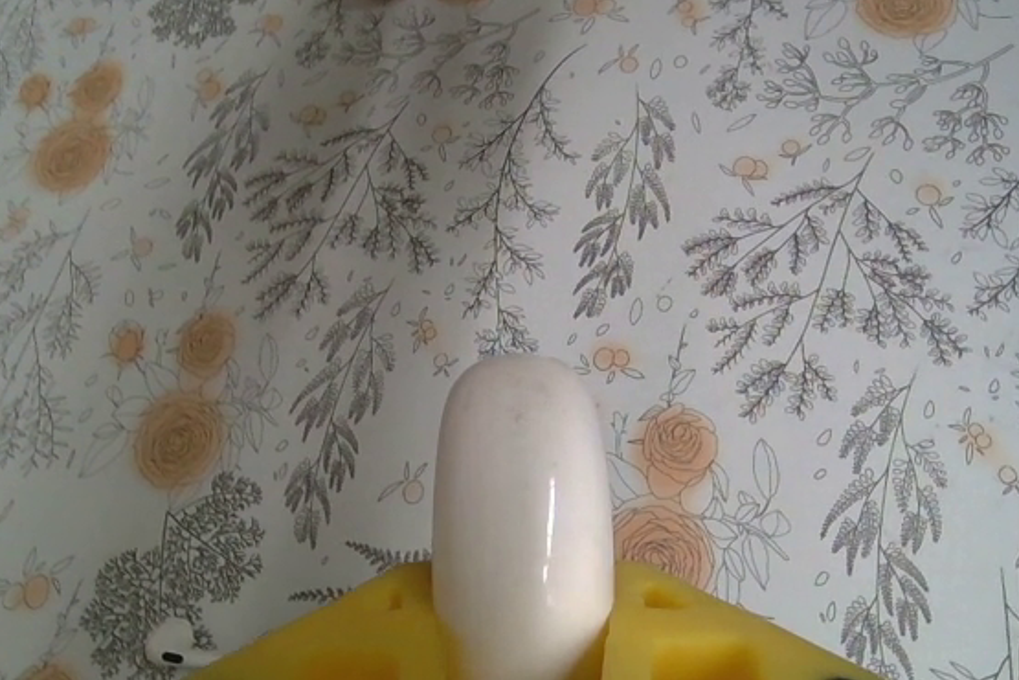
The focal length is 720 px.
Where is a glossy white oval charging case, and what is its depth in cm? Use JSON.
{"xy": [526, 554], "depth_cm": 7.3}
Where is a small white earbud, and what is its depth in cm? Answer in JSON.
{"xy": [173, 646], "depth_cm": 25.5}
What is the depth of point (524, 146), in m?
0.31
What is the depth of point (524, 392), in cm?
8.4
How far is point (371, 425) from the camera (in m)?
0.28
